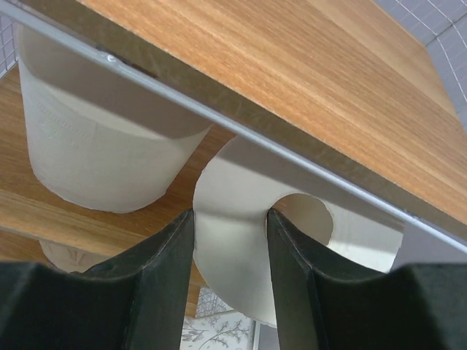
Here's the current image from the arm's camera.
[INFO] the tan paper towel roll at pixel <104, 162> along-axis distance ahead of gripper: 2.4 centimetres
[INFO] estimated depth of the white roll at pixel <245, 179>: 13.2 centimetres
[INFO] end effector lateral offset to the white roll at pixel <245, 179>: right 0.7 centimetres
